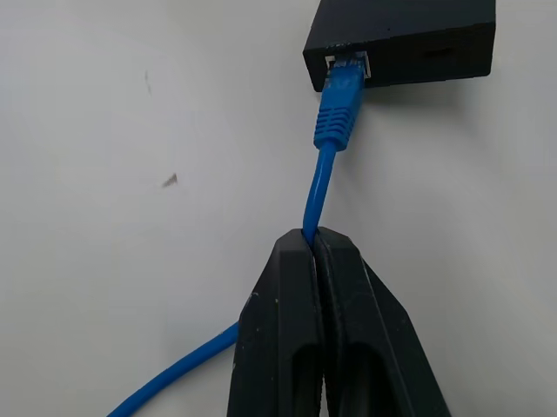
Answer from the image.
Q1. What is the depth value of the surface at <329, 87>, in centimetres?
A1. about 11.7 centimeters

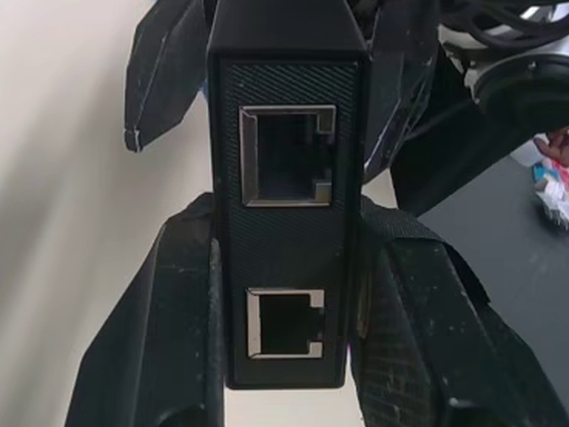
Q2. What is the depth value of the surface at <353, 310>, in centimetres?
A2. about 9.1 centimeters

